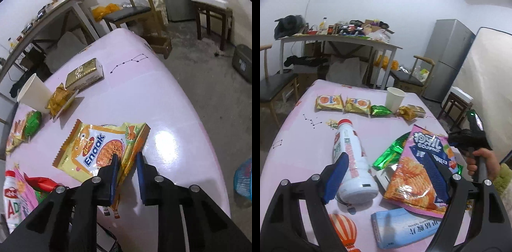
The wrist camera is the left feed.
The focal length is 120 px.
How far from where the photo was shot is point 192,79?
65.7 cm

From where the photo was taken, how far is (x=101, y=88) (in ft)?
0.641

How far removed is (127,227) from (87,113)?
168 mm

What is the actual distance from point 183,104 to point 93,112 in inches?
5.08

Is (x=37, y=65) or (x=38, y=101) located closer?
(x=38, y=101)

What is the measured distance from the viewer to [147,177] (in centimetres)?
8.2

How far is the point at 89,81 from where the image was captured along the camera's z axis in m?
0.202

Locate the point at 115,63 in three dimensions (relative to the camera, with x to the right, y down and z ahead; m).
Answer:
(-0.020, -0.127, 0.216)

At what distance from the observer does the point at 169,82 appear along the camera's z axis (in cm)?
16.5

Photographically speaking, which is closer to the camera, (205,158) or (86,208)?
(86,208)

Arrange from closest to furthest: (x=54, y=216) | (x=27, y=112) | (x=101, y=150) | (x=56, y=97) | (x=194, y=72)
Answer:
1. (x=54, y=216)
2. (x=101, y=150)
3. (x=56, y=97)
4. (x=27, y=112)
5. (x=194, y=72)

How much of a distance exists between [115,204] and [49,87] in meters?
0.356

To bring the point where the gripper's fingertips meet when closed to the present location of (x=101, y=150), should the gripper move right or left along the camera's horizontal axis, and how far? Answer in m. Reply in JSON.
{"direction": "left", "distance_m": 0.030}

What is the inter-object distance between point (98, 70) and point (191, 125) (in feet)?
0.569

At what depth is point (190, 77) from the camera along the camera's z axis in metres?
0.673

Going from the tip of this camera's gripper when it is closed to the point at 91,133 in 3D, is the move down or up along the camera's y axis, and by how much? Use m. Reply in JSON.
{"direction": "up", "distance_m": 0.030}

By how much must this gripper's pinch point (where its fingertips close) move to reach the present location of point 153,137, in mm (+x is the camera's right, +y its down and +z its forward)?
(28, -26, 1)

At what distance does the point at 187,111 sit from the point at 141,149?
0.240 ft

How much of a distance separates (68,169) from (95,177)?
0.089 metres

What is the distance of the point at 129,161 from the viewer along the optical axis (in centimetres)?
11.6

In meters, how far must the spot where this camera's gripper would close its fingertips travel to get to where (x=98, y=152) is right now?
0.035

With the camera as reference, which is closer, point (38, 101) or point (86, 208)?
point (86, 208)

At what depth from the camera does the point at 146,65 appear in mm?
186

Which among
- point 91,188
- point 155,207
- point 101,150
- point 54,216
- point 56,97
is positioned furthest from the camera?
point 56,97

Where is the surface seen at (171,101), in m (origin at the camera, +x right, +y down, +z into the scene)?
(0.058, -0.031, 0.142)

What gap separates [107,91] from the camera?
186 mm

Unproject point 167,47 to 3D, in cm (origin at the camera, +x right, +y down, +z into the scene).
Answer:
(33.5, -62.9, 76.5)
